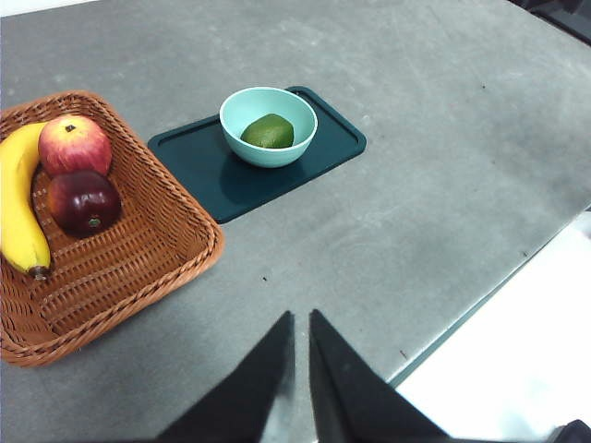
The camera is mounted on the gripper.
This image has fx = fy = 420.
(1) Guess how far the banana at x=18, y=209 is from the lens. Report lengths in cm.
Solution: about 39.9 cm
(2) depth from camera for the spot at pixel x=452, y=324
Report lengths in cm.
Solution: about 44.1 cm
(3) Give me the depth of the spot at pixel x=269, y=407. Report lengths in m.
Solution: about 0.080 m
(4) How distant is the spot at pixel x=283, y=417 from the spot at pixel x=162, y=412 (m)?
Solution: about 0.300 m
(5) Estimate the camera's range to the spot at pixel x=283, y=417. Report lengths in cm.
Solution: about 9.8 cm
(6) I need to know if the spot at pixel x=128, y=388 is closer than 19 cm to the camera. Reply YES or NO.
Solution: NO
